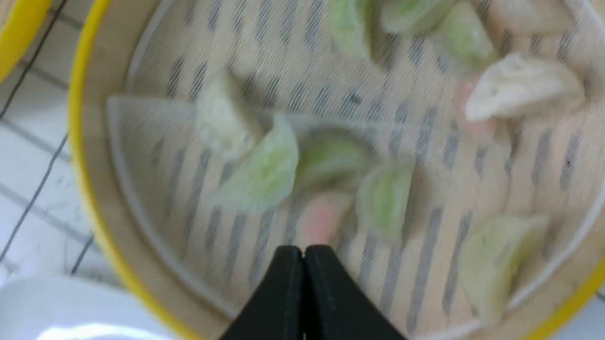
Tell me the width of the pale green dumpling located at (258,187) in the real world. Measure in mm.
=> 28 mm
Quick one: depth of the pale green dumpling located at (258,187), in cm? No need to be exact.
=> 24 cm
